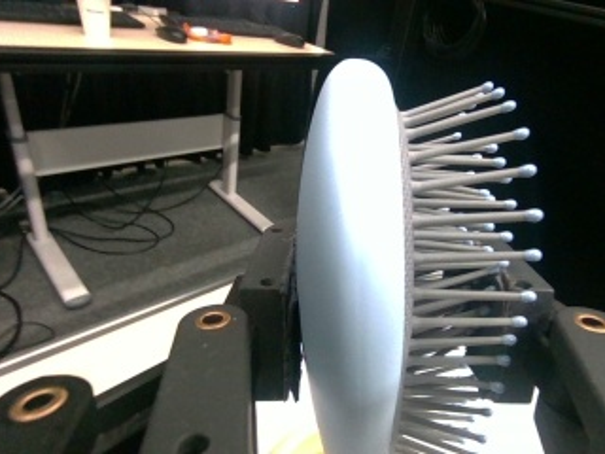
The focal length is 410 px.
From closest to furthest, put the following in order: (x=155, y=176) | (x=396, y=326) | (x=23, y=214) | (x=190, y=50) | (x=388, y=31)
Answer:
(x=396, y=326)
(x=190, y=50)
(x=388, y=31)
(x=23, y=214)
(x=155, y=176)

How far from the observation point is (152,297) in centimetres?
135.4

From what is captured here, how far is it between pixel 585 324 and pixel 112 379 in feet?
1.253

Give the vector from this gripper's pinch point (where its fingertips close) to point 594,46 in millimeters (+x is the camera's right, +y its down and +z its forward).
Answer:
(716, -463, 852)

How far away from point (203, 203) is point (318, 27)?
888 mm

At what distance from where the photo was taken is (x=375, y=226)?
0.220 feet

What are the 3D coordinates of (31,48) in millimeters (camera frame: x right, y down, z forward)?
(-502, -333, 803)

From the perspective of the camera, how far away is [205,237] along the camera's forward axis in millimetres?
1654

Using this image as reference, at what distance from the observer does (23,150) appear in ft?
4.262

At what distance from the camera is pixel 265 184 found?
205.9cm

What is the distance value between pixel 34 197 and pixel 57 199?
35.3cm

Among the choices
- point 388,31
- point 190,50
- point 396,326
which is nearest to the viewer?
point 396,326

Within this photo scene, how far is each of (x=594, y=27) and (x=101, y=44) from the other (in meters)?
1.162

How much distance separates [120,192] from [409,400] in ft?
6.339

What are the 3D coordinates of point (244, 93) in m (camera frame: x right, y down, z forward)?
(-0.287, -0.676, 2.104)

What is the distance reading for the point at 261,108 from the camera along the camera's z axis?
220.8 centimetres

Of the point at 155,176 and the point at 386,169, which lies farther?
the point at 155,176

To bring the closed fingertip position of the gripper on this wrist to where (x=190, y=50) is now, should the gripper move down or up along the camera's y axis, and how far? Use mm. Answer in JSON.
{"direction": "up", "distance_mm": 426}

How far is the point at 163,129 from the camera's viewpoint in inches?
62.32

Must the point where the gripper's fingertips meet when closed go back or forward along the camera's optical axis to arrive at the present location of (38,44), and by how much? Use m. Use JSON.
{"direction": "forward", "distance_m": 0.713}

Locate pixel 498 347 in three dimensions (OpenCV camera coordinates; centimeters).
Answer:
(3.8, 2.4, 7.7)

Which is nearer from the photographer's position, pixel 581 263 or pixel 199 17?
pixel 581 263

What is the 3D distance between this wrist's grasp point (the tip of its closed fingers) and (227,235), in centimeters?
160.4

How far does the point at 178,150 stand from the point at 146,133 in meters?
0.149

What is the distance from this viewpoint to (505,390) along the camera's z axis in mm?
77

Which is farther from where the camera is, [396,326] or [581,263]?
[581,263]

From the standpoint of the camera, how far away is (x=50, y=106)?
145.7 centimetres
